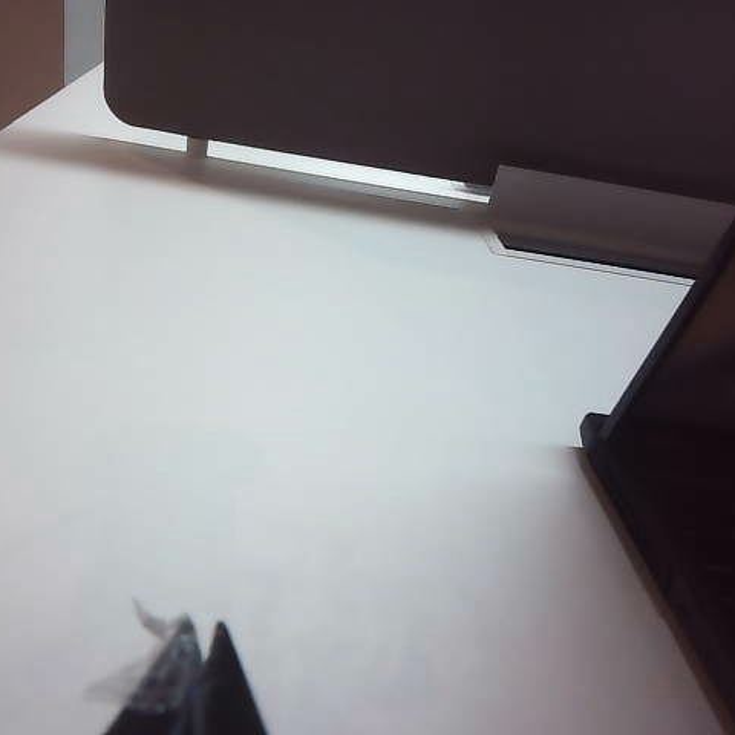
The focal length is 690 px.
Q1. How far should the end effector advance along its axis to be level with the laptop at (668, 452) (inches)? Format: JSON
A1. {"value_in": 9.2}

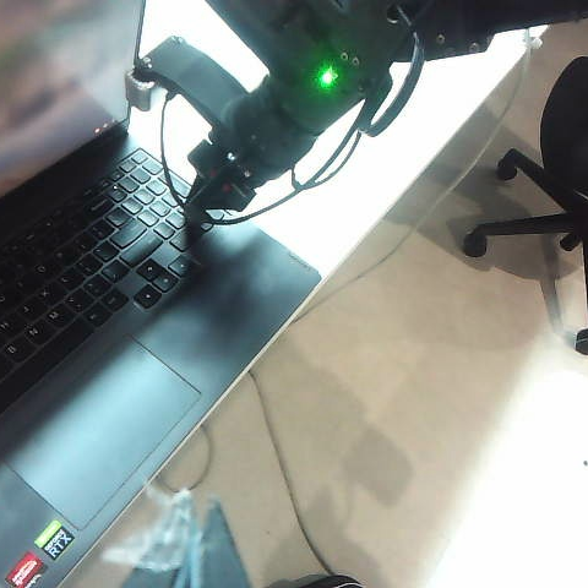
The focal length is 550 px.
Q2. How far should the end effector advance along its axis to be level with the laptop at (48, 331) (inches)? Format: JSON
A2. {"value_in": 11.2}

